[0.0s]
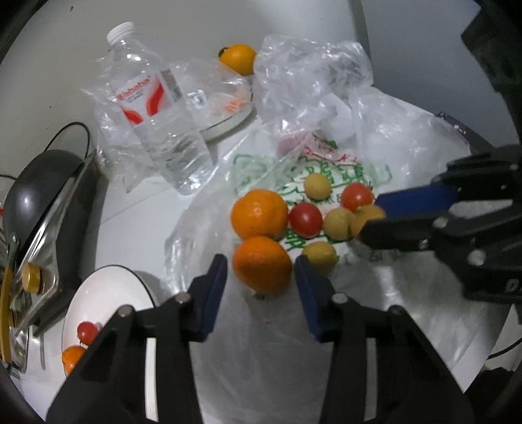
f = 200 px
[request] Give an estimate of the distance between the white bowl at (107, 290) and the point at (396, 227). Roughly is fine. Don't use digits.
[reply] two hundred forty-six millimetres
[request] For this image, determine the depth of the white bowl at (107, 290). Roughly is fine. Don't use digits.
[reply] one hundred fifty millimetres
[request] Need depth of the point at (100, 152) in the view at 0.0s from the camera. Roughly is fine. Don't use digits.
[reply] two hundred forty-one millimetres
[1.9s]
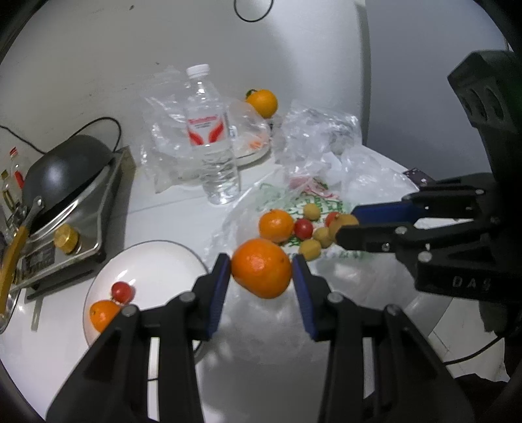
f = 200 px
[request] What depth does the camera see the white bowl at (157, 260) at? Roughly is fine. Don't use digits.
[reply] two hundred twenty-seven millimetres
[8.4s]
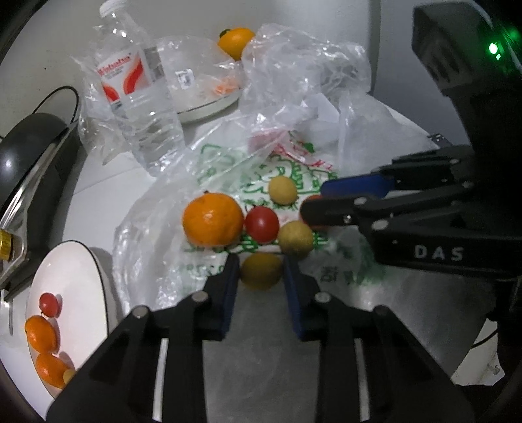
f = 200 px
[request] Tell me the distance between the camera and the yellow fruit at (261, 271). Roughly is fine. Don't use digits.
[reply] one hundred thirteen millimetres
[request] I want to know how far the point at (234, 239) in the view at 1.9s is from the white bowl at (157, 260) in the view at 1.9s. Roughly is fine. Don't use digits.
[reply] one hundred fifteen millimetres
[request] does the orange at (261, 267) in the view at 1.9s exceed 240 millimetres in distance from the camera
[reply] no
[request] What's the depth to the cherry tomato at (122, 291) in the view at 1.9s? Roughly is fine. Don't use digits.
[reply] one hundred eighty millimetres
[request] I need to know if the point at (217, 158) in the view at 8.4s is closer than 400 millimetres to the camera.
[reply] yes
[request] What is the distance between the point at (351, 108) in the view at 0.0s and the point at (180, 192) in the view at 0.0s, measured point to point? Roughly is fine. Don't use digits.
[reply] two hundred thirty-four millimetres
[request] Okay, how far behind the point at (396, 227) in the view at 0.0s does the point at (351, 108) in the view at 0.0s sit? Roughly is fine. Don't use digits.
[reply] one hundred three millimetres
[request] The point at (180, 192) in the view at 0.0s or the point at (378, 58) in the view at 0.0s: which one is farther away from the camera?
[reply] the point at (378, 58) in the view at 0.0s
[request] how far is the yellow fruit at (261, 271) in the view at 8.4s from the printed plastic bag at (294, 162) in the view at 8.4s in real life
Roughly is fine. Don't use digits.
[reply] one hundred twenty-one millimetres
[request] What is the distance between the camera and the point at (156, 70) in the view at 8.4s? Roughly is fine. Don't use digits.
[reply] one hundred forty-two millimetres
